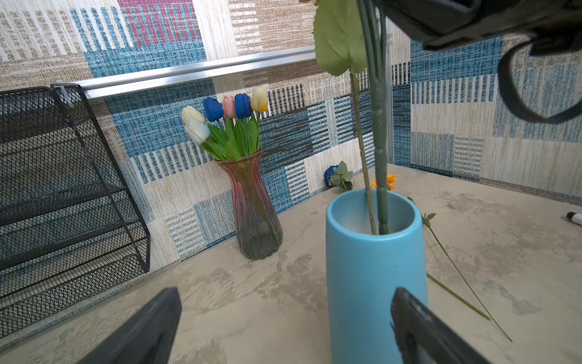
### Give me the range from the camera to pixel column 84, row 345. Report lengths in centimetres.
roughly 36.7 cm

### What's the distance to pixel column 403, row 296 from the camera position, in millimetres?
roughly 90 mm

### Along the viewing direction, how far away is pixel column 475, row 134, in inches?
roughly 24.0 in

